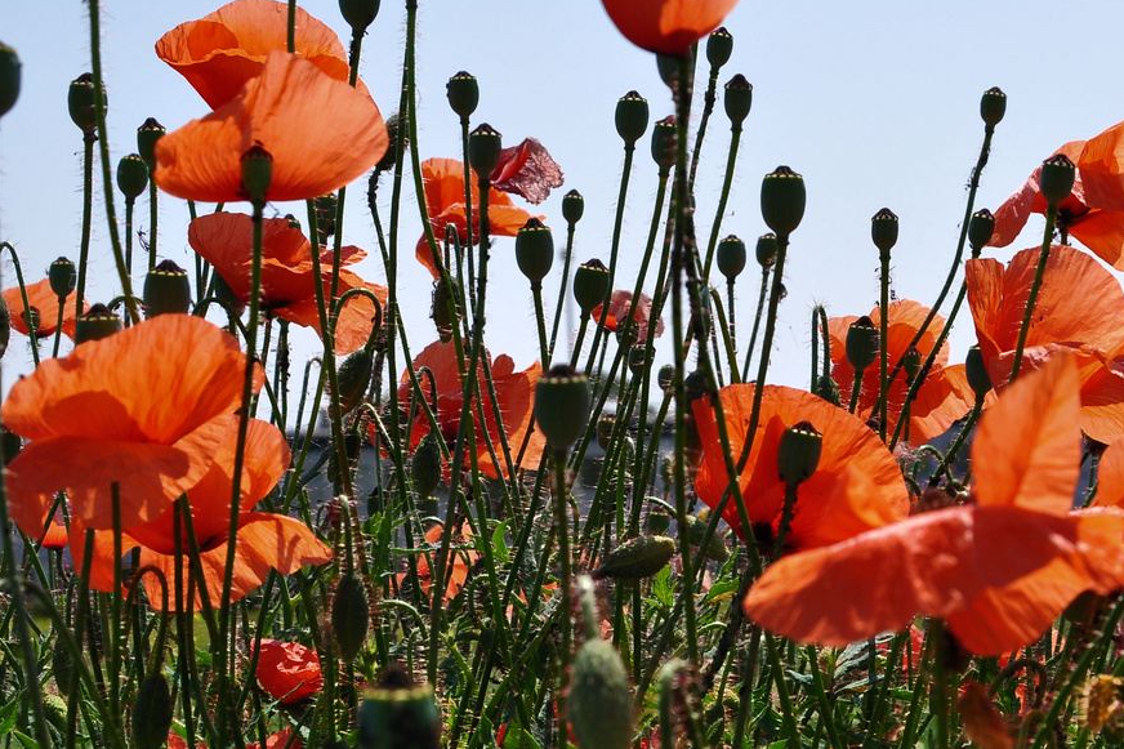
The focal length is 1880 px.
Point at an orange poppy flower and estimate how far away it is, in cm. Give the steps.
Position in the image: (972, 544)
Edge pixels: (779, 633), (1073, 493)
Apparent size = √((1073 - 779)² + (633 - 493)²) = 326 px
Physical size ≈ 4.9 cm
Distance from the camera = focal length × physical size / apparent size = 1880 × 4.9 / 326 = 28.3 cm
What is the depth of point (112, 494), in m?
0.337
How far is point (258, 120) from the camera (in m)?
0.372
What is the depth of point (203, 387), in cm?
35.2
